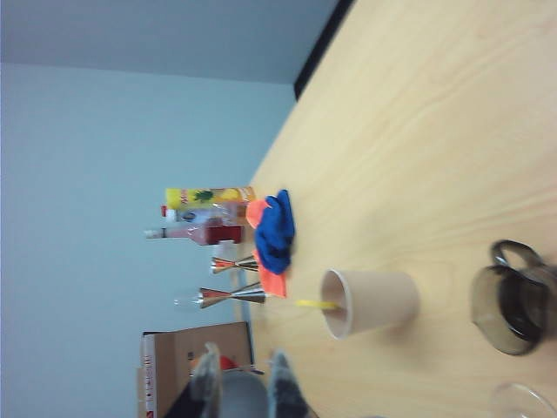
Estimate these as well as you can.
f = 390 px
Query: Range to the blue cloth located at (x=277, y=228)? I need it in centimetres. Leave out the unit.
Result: 79.3
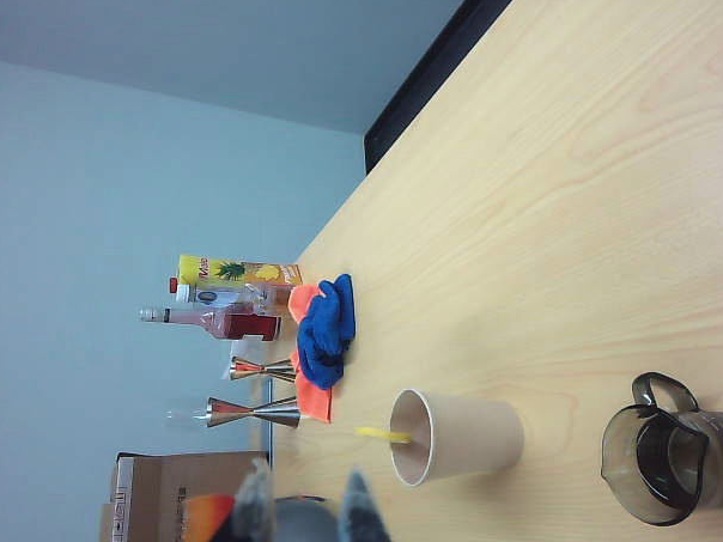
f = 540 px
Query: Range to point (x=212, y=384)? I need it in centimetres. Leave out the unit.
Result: 202.6
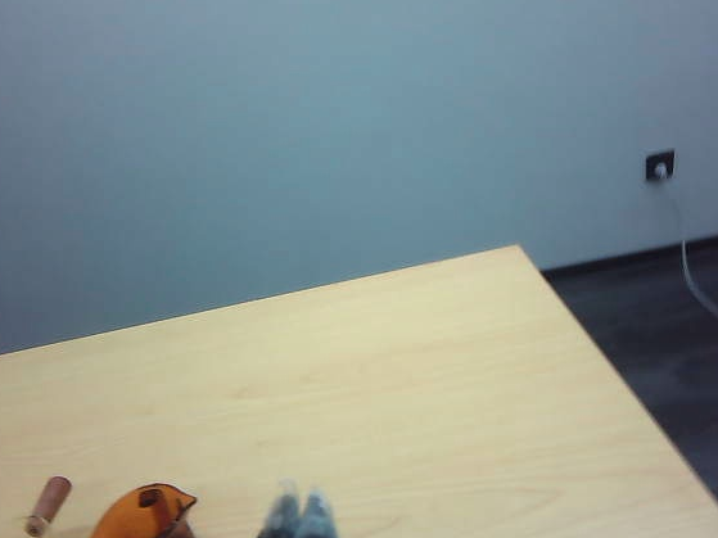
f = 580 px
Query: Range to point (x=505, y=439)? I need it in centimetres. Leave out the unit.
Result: 46.5
